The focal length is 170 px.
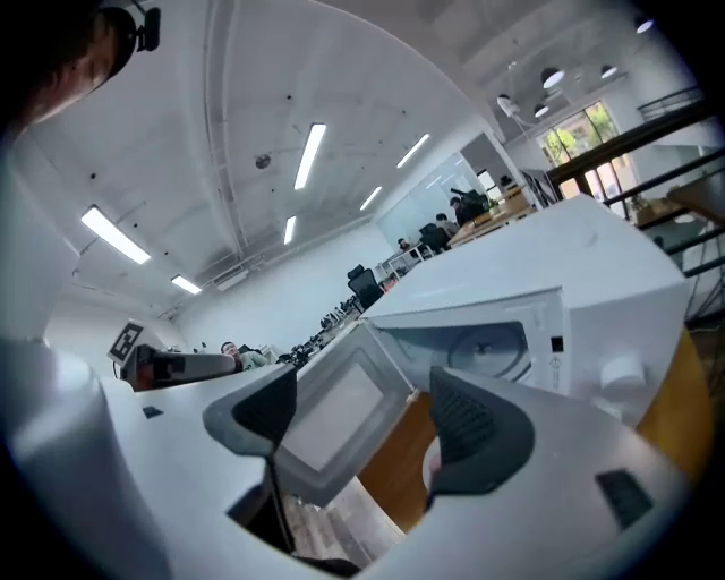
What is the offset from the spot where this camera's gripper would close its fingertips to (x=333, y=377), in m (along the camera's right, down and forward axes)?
(-0.046, 0.107, 0.176)

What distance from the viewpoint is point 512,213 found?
1.274 m

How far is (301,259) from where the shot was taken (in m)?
5.300

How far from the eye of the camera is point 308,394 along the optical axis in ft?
0.817

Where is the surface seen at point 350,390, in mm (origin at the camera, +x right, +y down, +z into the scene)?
(-24, 193, 295)

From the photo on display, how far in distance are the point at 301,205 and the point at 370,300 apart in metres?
3.482

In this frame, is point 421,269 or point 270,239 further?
point 270,239

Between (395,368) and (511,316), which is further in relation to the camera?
(395,368)

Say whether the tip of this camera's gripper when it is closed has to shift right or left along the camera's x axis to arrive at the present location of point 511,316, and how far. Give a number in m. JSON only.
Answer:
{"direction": "right", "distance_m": 0.157}

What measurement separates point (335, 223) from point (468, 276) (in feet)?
19.059

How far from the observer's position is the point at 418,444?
268 millimetres

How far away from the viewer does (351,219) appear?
5689 mm

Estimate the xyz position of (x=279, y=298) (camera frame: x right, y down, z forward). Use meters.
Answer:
(-2.600, 0.314, 4.973)

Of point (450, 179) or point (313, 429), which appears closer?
point (313, 429)

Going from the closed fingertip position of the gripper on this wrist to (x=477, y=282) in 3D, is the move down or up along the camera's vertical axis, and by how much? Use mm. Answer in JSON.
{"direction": "up", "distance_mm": 60}

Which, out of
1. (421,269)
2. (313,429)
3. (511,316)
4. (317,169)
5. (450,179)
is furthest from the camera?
(450,179)

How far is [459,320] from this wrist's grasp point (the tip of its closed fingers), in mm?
154

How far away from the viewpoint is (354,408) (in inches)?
11.40

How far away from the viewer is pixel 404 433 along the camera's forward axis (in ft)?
1.010

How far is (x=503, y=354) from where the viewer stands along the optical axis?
0.928 feet

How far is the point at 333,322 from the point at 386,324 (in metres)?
5.338

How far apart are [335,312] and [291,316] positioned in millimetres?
1406

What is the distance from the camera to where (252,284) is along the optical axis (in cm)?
470.6

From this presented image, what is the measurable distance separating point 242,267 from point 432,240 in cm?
480.6

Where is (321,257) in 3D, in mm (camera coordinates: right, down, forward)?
(-1392, -1010, 5497)

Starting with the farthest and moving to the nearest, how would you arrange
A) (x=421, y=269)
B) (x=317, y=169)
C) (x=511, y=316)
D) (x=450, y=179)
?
(x=450, y=179), (x=317, y=169), (x=421, y=269), (x=511, y=316)

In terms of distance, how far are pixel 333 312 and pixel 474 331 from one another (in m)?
5.286
